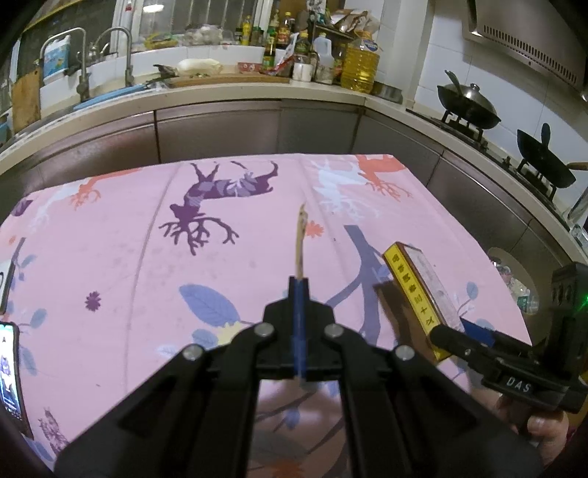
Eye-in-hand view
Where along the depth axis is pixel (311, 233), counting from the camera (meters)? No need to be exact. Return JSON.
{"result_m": 0.30}
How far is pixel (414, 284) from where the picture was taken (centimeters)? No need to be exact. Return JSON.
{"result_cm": 18}
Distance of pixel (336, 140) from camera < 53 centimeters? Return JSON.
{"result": false}
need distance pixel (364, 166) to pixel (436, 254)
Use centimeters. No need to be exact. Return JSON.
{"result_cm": 26}
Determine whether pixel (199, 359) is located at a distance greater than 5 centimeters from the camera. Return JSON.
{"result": true}
